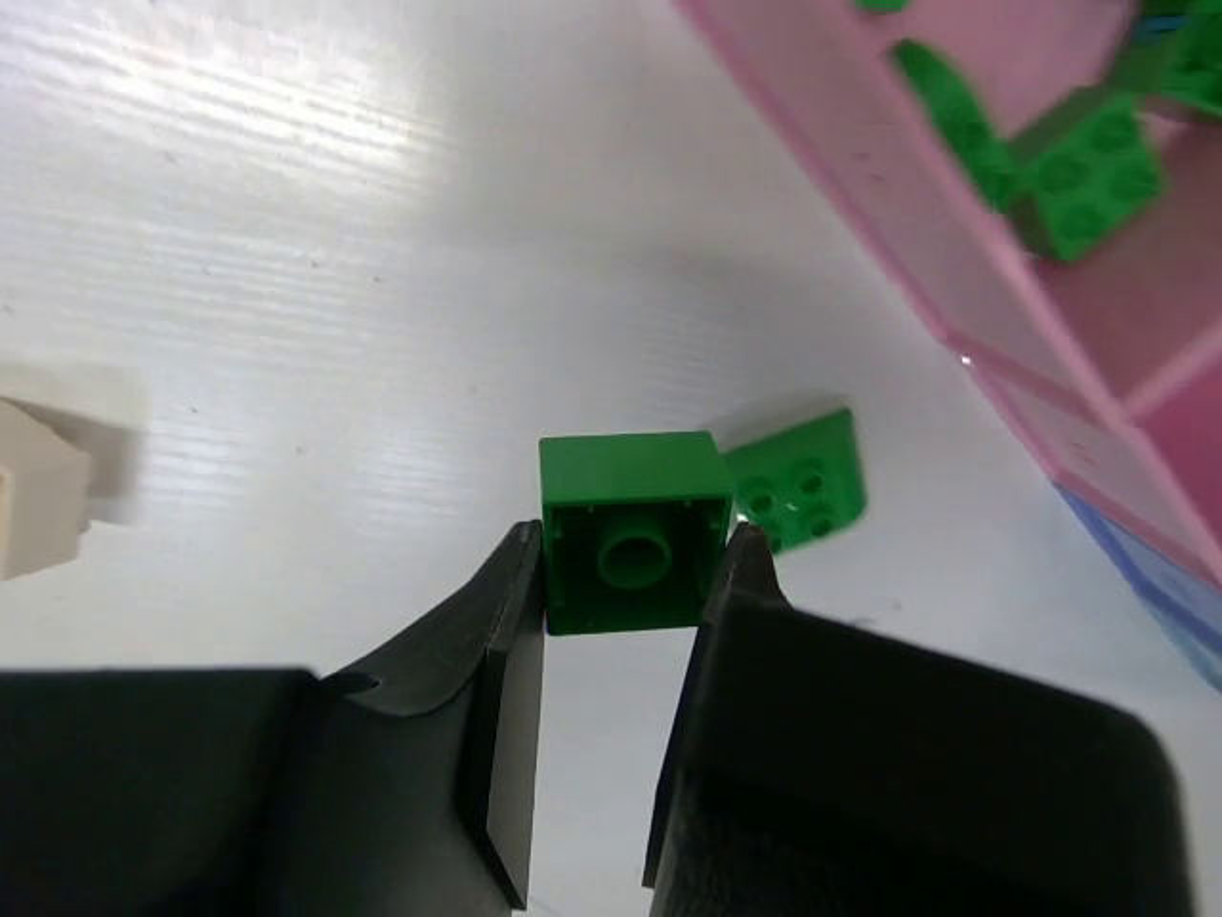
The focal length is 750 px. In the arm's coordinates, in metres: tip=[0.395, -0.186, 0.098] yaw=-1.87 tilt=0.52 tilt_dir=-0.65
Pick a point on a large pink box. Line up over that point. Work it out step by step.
Large pink box: pixel (1135, 409)
Where the gripper would land: (540, 415)
Offset right in the picture ≈ 0.129 m
Offset up in the picture ≈ 0.019 m
Picture right, in the arm's axes = (cos(yaw), sin(yaw)) = (cos(-1.87), sin(-1.87)) = (-0.295, -0.956)
Picture up, in the arm's axes = (-sin(yaw), cos(yaw)) = (0.956, -0.295)
Move = offset right × picture right + offset up × picture up = 0.129 × (-0.295, -0.956) + 0.019 × (0.956, -0.295) = (-0.020, -0.129) m
Target = tip + move = (0.395, -0.186) + (-0.020, -0.129) = (0.375, -0.315) m
Distance to move = √((-0.020)² + (-0.129)²) = 0.131 m
Lined up already (within 0.02 m)? 0.131 ≥ 0.02, so no
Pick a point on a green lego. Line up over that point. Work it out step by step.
Green lego: pixel (638, 505)
Where the gripper would land: (540, 415)
Offset right in the picture ≈ 0.008 m
Offset up in the picture ≈ 0.014 m, after correcting for the viewing angle (in raw pixels, the point is below the landing spot)
Picture right, in the arm's axes = (cos(yaw), sin(yaw)) = (cos(-1.87), sin(-1.87)) = (-0.295, -0.956)
Picture up, in the arm's axes = (-sin(yaw), cos(yaw)) = (0.956, -0.295)
Move = offset right × picture right + offset up × picture up = 0.008 × (-0.295, -0.956) + 0.014 × (0.956, -0.295) = (0.011, -0.012) m
Target = tip + move = (0.395, -0.186) + (0.011, -0.012) = (0.406, -0.198) m
Distance to move = √(0.011² + (-0.012)²) = 0.016 m
Lined up already (within 0.02 m)? 0.016 < 0.02, so yes
